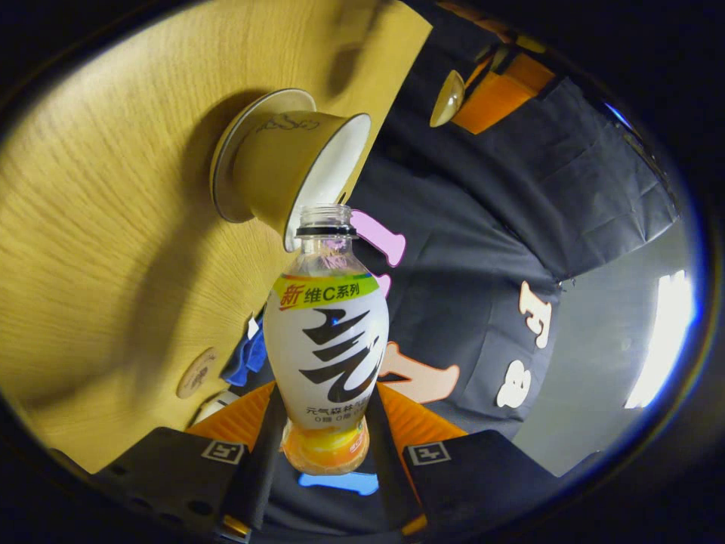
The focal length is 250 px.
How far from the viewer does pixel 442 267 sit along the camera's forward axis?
0.866 m

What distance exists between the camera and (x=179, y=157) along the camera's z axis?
2.92 inches

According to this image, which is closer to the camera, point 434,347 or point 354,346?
point 354,346

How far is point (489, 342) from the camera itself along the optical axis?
31.61 inches

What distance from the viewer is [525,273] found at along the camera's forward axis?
0.964 meters

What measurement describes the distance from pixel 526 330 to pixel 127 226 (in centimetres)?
122.8

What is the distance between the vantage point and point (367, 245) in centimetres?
83.1

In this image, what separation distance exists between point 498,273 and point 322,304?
102.2 centimetres

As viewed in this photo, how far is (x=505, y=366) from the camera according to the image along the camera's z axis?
803mm

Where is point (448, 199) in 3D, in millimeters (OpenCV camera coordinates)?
(366, -337, 929)

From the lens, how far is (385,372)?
68.5 centimetres

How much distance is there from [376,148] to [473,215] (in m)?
0.524

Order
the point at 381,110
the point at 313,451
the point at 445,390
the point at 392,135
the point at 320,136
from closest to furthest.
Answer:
1. the point at 320,136
2. the point at 313,451
3. the point at 381,110
4. the point at 445,390
5. the point at 392,135

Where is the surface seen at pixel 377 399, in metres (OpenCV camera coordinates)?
(0.010, 0.075, 0.112)

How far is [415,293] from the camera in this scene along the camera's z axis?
0.808 meters

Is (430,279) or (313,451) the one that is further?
(430,279)

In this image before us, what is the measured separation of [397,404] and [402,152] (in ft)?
3.480

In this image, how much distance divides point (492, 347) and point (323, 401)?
92.0 centimetres

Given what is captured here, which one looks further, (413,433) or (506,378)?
(506,378)

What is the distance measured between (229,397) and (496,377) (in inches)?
36.41

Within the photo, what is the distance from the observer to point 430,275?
33.19 inches

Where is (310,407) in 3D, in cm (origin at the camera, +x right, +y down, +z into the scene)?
(-2.2, 7.1, 9.4)

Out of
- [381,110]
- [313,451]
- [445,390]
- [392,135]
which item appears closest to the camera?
[313,451]
